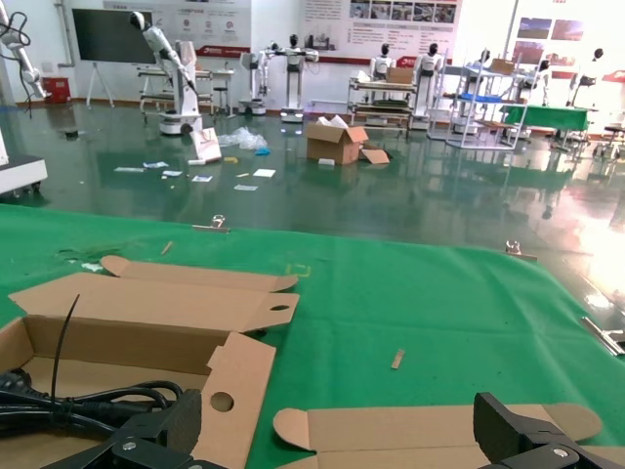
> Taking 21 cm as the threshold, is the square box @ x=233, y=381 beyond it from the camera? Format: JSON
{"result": true}
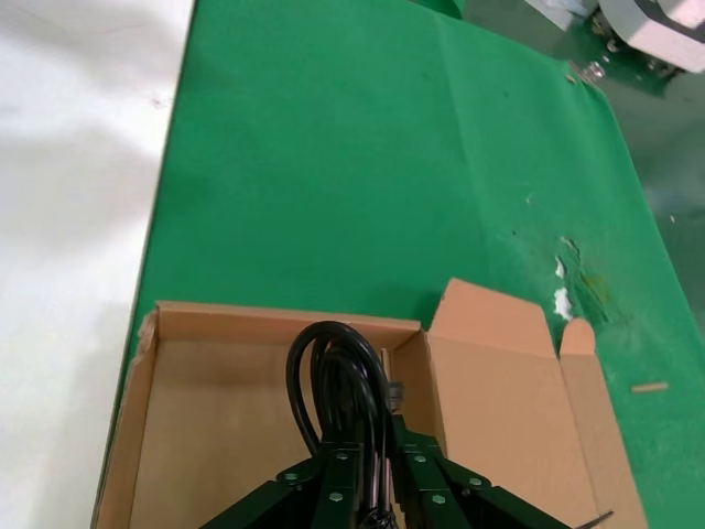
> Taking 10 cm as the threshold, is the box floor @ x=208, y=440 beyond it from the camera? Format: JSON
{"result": true}
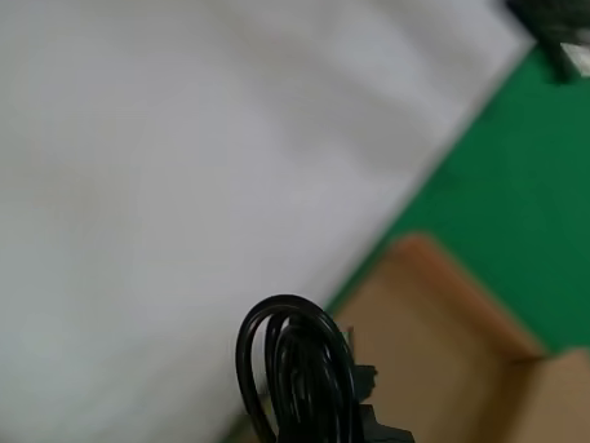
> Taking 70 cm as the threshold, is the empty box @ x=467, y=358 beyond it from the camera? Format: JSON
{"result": false}
